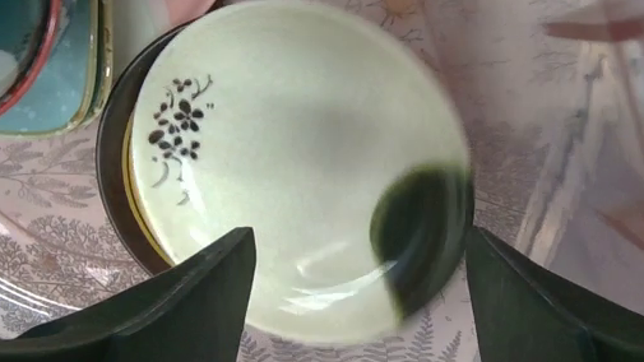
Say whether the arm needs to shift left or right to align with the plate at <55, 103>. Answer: Left
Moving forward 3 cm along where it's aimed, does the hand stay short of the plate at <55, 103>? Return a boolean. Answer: True
